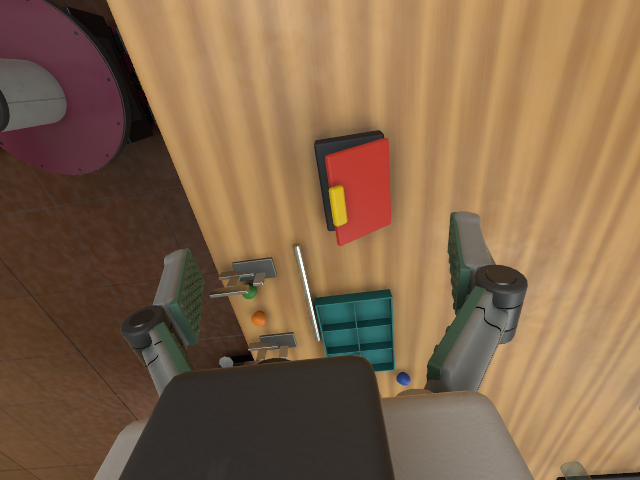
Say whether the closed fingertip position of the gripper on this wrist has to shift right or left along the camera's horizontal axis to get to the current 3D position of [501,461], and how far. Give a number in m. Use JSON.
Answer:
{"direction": "right", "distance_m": 0.029}

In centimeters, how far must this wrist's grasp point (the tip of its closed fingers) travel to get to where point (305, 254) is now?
32.1

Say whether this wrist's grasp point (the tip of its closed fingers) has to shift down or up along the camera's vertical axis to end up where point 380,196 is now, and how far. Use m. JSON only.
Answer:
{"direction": "up", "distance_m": 0.063}

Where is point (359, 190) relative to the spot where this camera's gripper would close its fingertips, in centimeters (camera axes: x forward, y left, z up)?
(19.9, -5.0, 6.7)

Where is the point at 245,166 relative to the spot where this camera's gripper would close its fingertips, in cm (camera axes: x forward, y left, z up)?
(24.6, 10.5, 10.9)

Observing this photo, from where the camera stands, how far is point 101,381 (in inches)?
74.18

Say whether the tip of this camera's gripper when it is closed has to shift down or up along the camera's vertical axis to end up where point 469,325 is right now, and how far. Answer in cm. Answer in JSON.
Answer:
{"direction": "down", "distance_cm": 2.0}

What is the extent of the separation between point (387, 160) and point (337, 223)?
104 mm

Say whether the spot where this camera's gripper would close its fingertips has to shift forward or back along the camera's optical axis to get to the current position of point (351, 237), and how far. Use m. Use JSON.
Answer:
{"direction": "forward", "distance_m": 0.222}

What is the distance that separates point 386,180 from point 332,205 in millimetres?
89

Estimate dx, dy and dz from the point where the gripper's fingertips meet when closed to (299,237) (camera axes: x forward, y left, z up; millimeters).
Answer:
(304, 32, 9)

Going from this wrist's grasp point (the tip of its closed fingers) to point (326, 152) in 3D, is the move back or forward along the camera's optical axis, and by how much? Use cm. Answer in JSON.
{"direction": "forward", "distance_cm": 21.1}

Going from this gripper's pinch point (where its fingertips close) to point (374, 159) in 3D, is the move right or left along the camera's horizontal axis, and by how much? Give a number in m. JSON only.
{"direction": "right", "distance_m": 0.068}

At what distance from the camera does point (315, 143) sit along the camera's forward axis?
367mm

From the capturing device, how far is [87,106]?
2.700ft

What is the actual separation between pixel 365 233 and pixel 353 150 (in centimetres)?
11.4

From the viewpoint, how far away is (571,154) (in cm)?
39.4

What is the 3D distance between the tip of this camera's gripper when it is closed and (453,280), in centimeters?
6.9

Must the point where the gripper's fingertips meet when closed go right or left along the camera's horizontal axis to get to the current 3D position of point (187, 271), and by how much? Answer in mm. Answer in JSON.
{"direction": "left", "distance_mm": 64}

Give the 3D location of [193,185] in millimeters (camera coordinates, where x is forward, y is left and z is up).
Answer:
(419, 186, 80)
